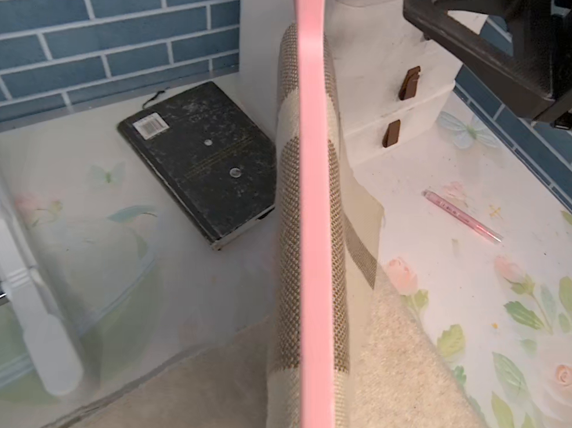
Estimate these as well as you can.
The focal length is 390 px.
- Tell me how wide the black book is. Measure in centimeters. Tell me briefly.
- About 14.9 centimetres across.
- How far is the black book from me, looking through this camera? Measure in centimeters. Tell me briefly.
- I'd say 49.5 centimetres.
